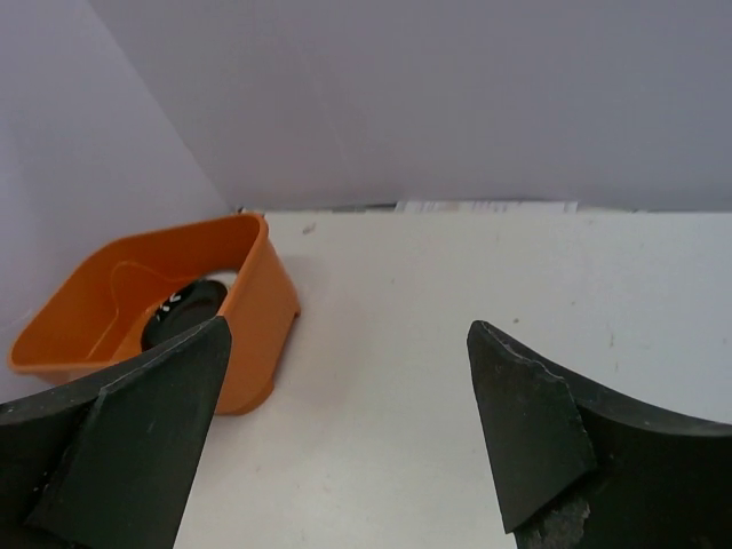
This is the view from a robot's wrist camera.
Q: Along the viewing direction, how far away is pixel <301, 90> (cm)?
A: roughly 76 centimeters
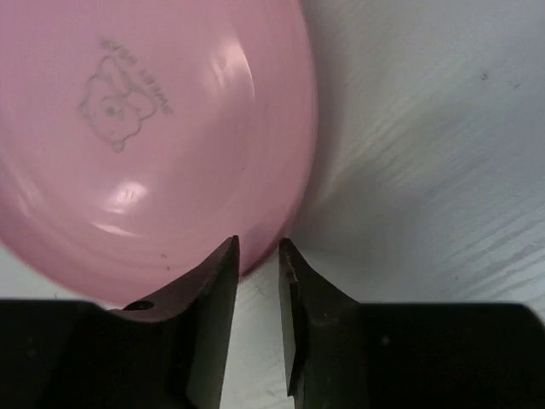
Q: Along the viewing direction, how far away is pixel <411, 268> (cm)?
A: roughly 13 centimeters
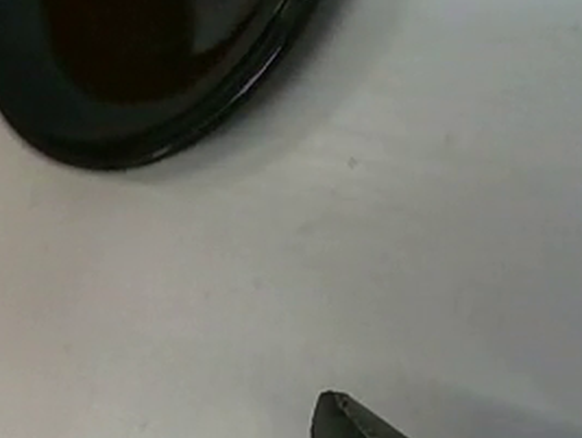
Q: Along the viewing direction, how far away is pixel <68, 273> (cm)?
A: roughly 27 centimeters
